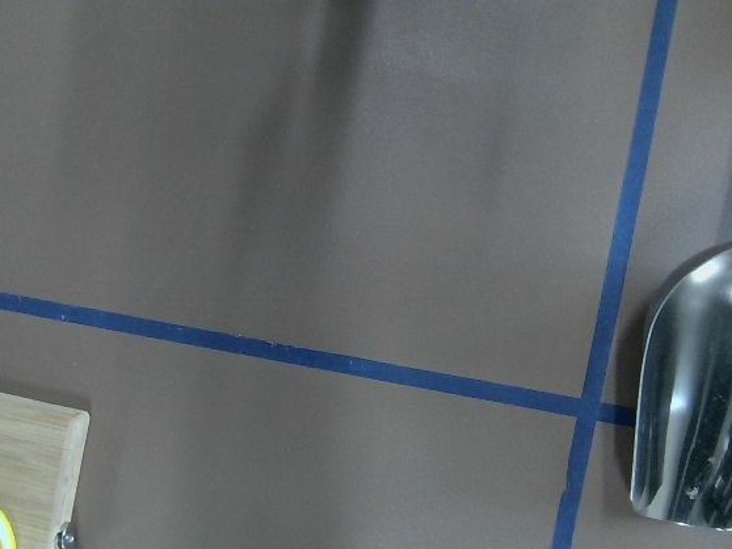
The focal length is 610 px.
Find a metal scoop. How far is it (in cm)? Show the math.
Position in the image: (685, 409)
Edge pixels: (680, 267), (680, 524)
Apparent size = 524 - 267 = 257 px
Physical size ≈ 13.0 cm
Distance from the camera = focal length × physical size / apparent size = 610 × 13.0 / 257 = 30.9 cm
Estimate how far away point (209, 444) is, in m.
0.33
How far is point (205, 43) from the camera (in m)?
0.33
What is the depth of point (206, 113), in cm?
33.1
